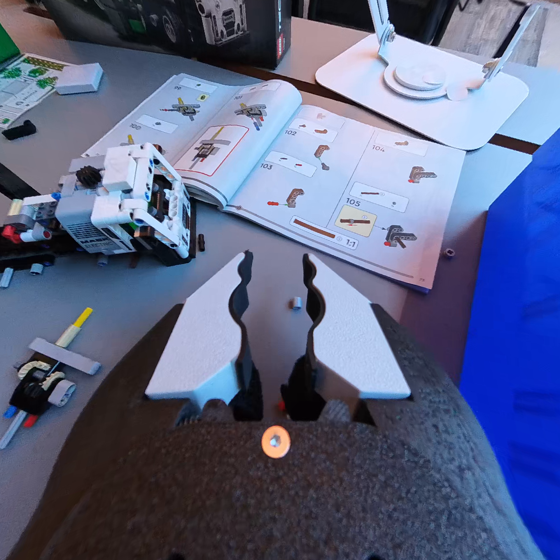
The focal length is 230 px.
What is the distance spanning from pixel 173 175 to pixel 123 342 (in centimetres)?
14.1

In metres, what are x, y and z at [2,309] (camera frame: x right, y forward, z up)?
(-0.228, 0.192, -0.024)

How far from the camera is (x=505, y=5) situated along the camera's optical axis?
1901 mm

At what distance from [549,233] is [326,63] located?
1.151ft

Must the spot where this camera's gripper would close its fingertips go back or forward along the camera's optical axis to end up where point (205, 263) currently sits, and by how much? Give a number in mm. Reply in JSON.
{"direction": "forward", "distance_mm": 53}

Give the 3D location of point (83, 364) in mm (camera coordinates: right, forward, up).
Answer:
(-139, 166, -60)

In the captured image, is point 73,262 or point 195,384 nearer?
point 195,384

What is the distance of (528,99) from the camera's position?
0.929ft

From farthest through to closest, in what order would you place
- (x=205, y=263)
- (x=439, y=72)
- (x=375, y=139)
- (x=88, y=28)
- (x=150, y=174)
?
(x=88, y=28) > (x=439, y=72) > (x=375, y=139) > (x=205, y=263) > (x=150, y=174)

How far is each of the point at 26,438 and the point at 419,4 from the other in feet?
4.704

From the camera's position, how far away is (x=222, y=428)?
52 mm

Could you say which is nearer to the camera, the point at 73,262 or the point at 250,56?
the point at 73,262

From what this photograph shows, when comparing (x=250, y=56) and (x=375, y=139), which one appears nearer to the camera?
(x=375, y=139)

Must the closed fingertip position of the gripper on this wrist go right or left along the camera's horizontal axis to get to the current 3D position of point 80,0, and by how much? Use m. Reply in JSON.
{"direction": "left", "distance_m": 0.272}

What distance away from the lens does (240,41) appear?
0.308m

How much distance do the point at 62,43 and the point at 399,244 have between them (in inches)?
23.07

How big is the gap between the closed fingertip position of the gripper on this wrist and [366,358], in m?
0.094

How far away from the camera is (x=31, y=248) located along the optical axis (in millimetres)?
196

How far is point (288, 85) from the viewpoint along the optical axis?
0.267 m

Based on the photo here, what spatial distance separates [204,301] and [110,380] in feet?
0.127

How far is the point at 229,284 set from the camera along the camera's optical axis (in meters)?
0.105

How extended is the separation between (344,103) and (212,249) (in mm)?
250

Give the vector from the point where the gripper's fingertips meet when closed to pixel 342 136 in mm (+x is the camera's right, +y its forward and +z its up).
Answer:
(71, 109, 144)

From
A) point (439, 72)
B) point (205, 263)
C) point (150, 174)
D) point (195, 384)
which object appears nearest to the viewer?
point (195, 384)

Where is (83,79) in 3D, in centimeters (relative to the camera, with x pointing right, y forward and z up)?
(-25.8, 30.9, 26.4)

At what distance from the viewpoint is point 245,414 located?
156 millimetres

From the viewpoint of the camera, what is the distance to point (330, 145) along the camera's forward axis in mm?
255
